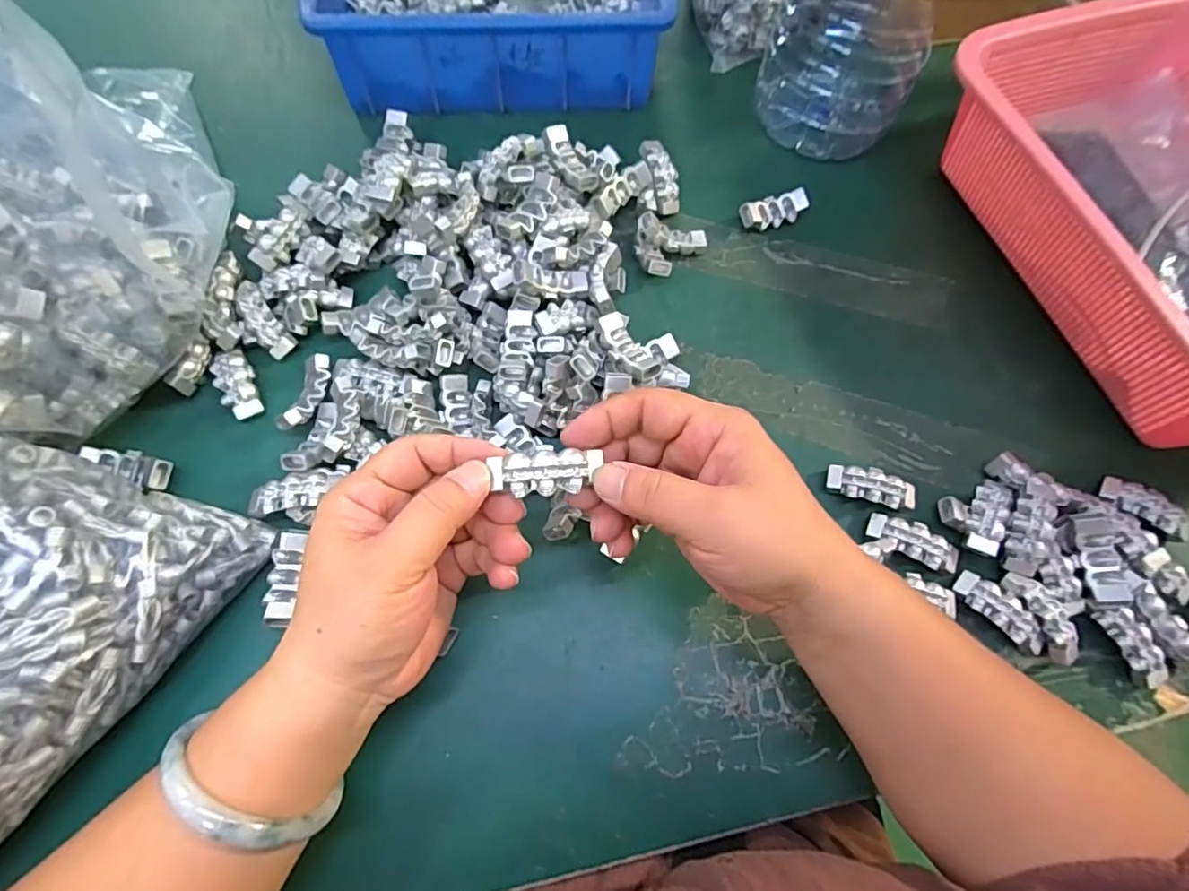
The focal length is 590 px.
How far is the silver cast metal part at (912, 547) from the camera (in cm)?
31.6
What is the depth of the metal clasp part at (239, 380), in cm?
33.9
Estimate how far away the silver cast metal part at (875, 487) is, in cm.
32.9
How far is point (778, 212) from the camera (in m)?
0.395
